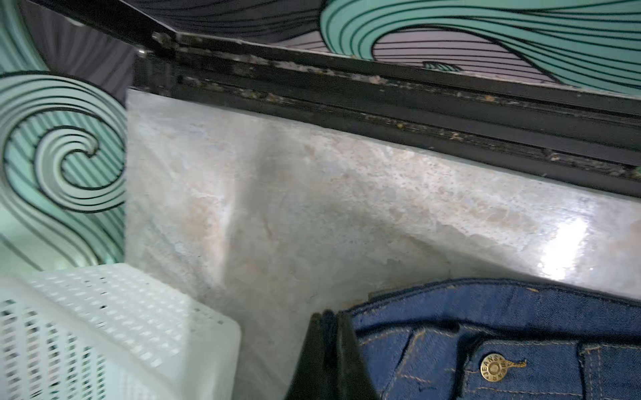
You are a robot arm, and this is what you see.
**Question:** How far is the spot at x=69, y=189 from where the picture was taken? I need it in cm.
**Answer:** about 25.7 cm

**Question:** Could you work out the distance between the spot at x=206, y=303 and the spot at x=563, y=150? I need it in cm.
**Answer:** about 35.0 cm

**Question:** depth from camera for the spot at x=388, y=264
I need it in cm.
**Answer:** about 19.2 cm

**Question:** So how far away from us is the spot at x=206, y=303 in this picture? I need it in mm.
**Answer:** about 253 mm

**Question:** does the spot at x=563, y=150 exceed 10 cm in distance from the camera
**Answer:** yes

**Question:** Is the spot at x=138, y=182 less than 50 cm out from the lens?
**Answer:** yes

